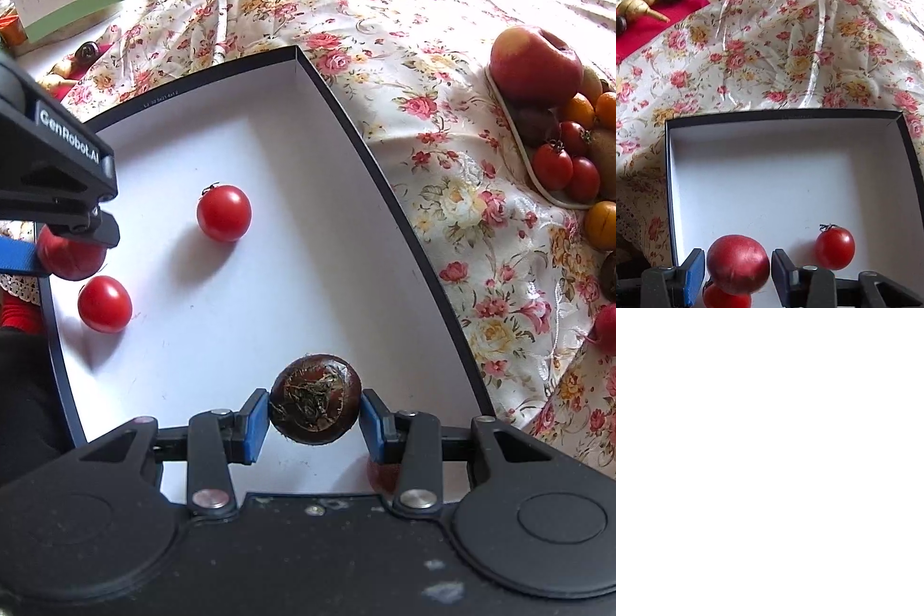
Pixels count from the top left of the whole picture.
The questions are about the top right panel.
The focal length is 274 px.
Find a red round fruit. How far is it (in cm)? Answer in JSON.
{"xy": [738, 264], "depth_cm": 12.9}
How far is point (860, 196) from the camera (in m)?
0.24
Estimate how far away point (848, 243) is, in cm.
20.1
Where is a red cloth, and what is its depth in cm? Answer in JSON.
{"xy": [650, 27], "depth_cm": 35.5}
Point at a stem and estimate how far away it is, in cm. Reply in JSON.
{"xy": [828, 227], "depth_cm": 21.1}
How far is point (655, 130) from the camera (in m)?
0.30
